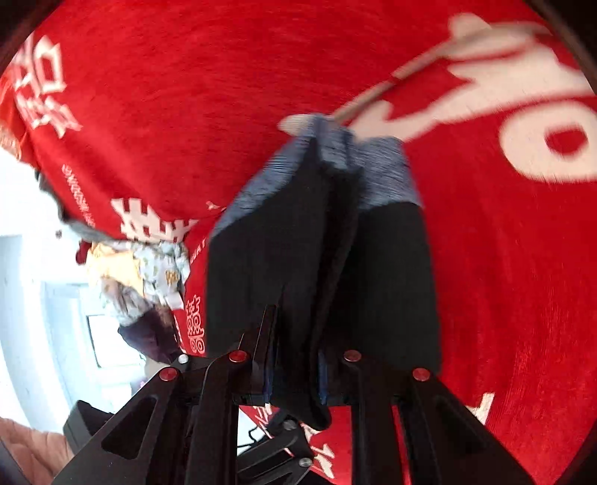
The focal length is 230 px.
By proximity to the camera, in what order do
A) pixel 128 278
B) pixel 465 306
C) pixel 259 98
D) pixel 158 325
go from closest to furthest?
pixel 465 306 → pixel 259 98 → pixel 128 278 → pixel 158 325

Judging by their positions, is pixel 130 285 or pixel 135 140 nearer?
pixel 135 140

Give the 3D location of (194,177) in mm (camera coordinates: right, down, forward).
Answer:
(-143, -110, 299)

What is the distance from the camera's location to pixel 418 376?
0.204ft

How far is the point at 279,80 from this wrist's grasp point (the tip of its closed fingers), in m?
0.185

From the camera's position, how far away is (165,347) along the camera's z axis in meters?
0.958

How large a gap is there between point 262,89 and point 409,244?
175 millimetres

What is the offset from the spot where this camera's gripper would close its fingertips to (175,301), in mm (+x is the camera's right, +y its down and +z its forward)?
(-392, 121, 547)

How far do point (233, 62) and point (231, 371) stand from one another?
20.8cm

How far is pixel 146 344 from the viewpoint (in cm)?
89.6

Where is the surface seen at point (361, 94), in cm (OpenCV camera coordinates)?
(6.1, -14.3, 16.4)

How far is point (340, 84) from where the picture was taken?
0.155 metres

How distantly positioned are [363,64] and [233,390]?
220 mm

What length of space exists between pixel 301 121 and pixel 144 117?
7.13 inches

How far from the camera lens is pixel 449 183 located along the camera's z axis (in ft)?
0.427

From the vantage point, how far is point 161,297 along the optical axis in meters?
0.701

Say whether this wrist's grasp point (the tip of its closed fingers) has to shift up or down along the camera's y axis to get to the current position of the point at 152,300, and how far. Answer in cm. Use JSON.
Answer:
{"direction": "down", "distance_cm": 13.3}

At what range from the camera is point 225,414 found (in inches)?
1.95

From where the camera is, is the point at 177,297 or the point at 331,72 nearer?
the point at 331,72

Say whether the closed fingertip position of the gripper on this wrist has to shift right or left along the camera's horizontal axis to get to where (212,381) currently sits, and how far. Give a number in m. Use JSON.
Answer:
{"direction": "left", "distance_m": 0.027}

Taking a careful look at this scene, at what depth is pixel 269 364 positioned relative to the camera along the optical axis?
2.99 inches

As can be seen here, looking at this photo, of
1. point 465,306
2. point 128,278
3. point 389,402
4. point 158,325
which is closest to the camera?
point 389,402

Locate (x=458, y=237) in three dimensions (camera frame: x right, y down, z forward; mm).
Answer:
(112, -11, 127)

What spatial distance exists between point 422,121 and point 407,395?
186 millimetres

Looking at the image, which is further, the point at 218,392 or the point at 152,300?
the point at 152,300

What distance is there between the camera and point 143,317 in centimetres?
86.7

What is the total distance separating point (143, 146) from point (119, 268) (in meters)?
0.618
